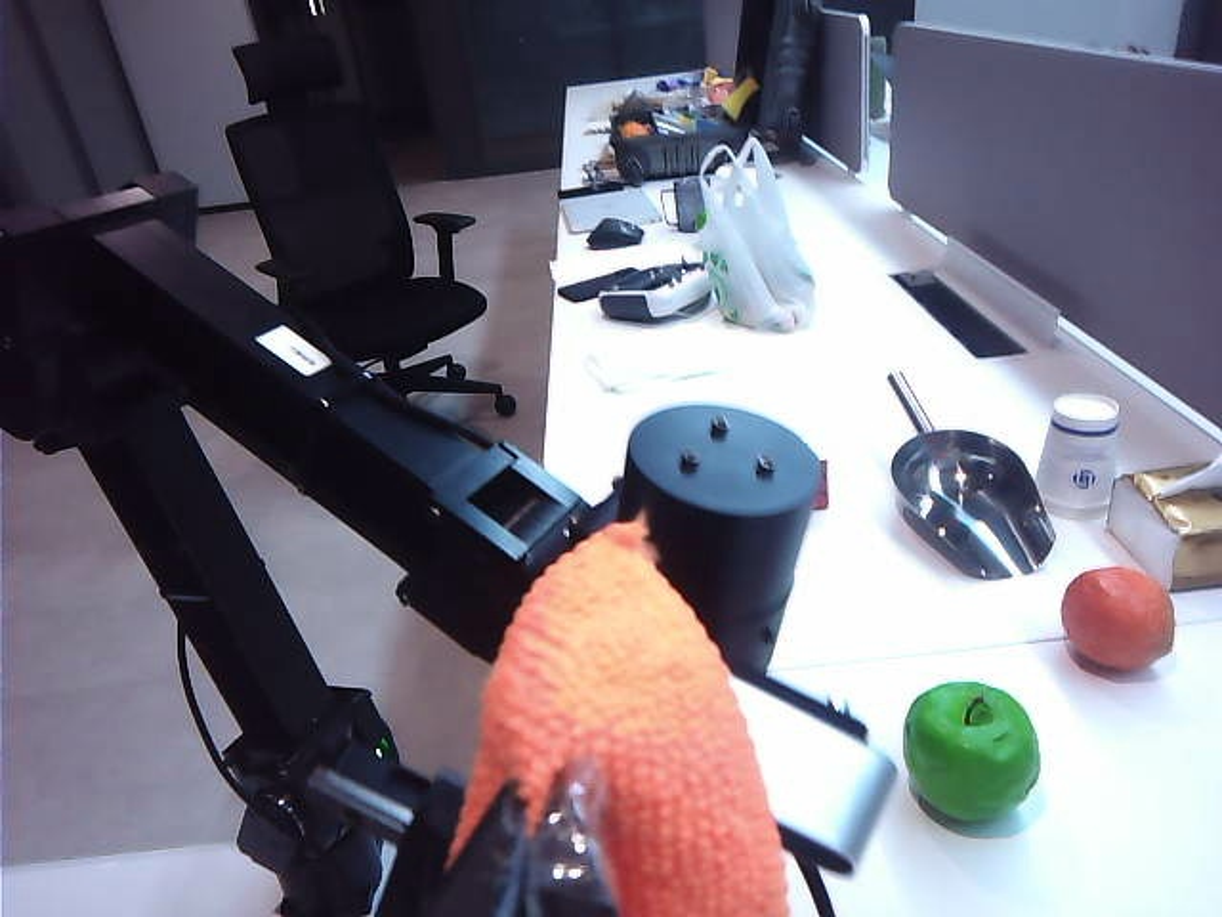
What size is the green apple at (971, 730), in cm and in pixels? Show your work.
True span: about 8.1 cm
Endpoints: (971, 682), (971, 820)
Span in pixels = 820 - 682 = 138 px
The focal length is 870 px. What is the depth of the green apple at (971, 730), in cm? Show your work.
Distance = focal length * true span / span in pixels = 870 * 8.1 / 138 = 51.1 cm
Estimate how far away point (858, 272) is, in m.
1.505
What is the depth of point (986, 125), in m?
1.344
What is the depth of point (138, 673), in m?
1.952
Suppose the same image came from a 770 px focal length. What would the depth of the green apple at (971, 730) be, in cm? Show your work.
Distance = focal length * true span / span in pixels = 770 * 8.1 / 138 = 45.2 cm
